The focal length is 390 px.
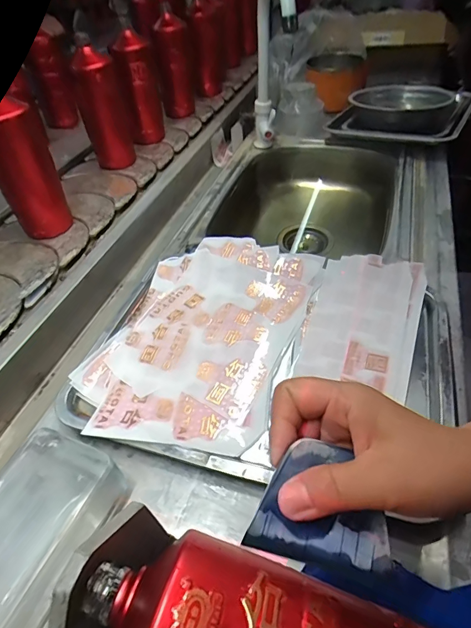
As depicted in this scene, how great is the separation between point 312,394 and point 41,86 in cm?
97.9

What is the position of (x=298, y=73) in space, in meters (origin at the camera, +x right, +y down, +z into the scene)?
(0.147, -0.561, 0.902)

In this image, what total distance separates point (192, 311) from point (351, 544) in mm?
342

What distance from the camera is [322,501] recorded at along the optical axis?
19.7 cm

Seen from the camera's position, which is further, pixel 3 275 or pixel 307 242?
pixel 307 242

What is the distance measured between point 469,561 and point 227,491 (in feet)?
0.627

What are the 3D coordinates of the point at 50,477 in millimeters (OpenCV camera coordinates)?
(-154, 135, 331)

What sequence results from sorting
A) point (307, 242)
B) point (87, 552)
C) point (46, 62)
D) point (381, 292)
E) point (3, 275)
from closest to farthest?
point (87, 552), point (381, 292), point (3, 275), point (307, 242), point (46, 62)

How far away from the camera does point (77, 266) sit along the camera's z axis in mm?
549

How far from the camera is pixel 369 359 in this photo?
429mm

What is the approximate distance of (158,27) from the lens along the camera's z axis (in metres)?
0.811

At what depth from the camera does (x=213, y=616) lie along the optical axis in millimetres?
180

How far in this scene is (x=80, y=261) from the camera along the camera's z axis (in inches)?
22.21

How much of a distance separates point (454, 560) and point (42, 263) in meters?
0.576

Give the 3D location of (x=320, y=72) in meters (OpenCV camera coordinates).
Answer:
(0.188, -0.531, 0.849)

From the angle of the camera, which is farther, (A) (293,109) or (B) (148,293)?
(A) (293,109)

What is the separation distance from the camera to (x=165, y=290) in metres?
0.534

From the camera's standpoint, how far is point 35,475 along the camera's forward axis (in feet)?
1.091

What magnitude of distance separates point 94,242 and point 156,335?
21.6 centimetres

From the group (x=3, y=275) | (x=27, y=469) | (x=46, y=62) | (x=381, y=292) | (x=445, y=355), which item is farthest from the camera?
(x=46, y=62)

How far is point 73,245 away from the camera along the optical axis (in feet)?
1.904

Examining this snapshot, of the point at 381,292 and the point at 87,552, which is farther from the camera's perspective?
the point at 381,292

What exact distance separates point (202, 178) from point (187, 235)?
9.43 inches
